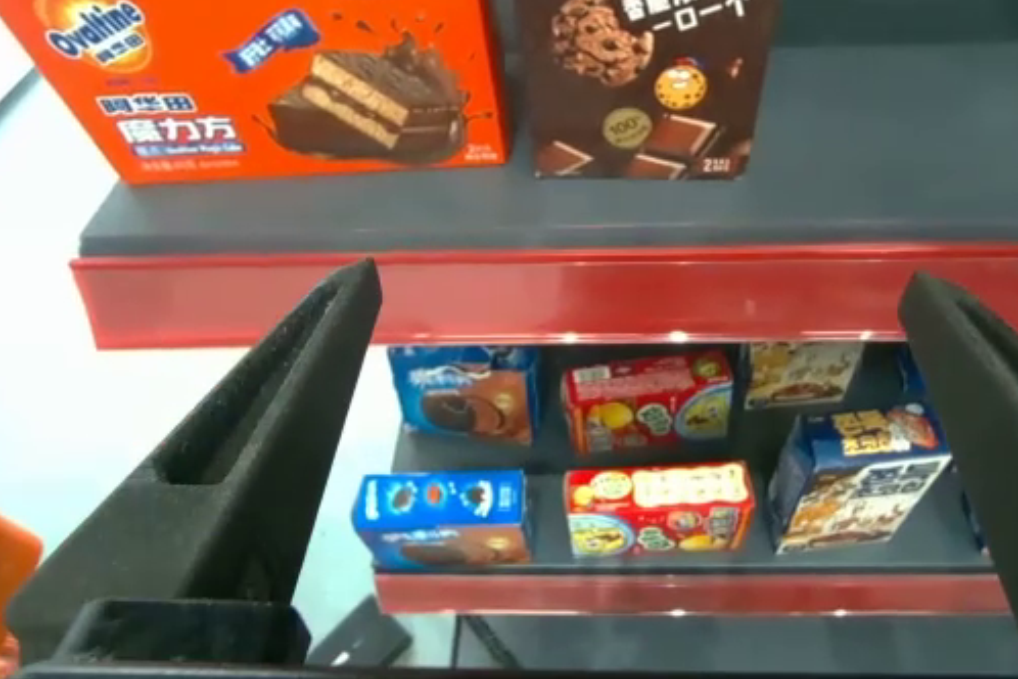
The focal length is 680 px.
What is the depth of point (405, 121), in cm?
26.0
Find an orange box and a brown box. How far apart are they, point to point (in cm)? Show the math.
Orange box: pixel (270, 54), depth ≈ 23.8 cm
Brown box: pixel (649, 54), depth ≈ 22.7 cm
Gap in the image plane ≈ 13.2 cm
Depth gap = 23.8 − 22.7 = 1.1 cm
Distance = √(gap in the image plane² + depth gap²) = √(13.2² + 1.1²) = 13.2 cm
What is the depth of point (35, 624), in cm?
6.4
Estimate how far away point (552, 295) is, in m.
0.256
